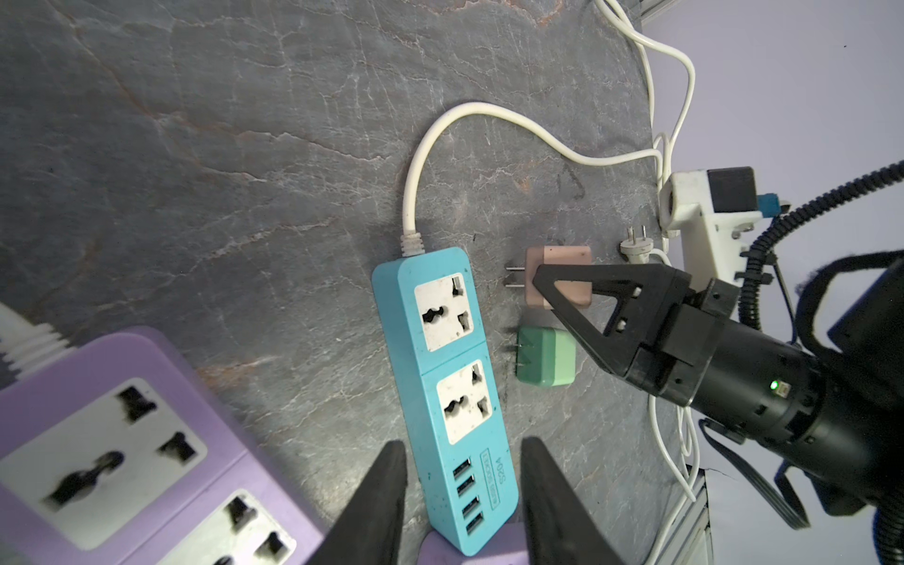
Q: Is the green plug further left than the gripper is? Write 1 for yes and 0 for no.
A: 0
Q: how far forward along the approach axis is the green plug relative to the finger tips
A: 128 millimetres
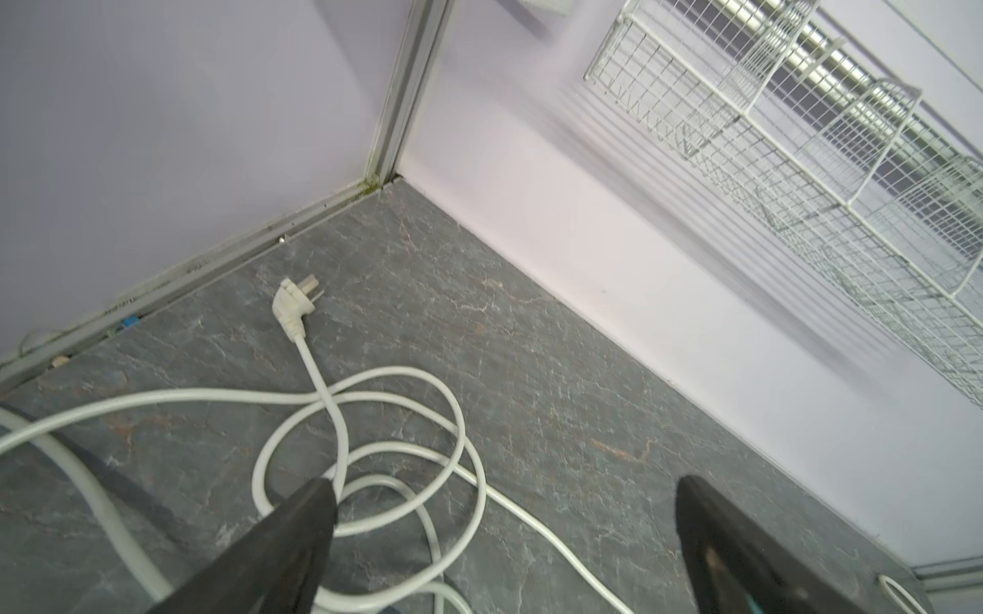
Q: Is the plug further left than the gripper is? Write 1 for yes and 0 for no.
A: 1
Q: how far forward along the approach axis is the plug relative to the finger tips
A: 213 millimetres
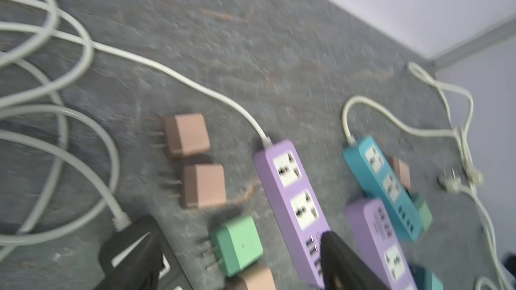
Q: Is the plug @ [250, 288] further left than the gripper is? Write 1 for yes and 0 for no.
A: 0
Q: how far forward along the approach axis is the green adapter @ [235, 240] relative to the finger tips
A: 85 millimetres
